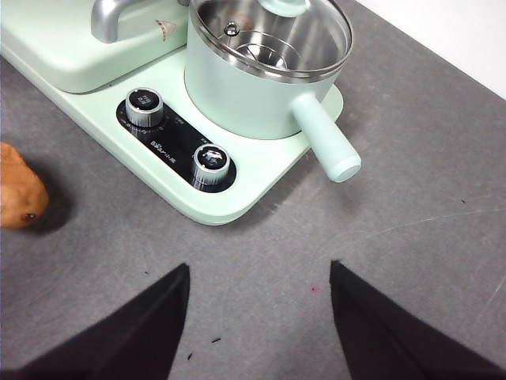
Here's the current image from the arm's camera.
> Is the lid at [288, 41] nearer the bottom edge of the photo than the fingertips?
no
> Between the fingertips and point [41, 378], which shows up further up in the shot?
the fingertips
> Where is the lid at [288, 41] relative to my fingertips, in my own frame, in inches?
right by 1 inch; up by 3 inches; forward by 12 inches
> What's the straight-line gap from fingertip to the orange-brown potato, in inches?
10 inches
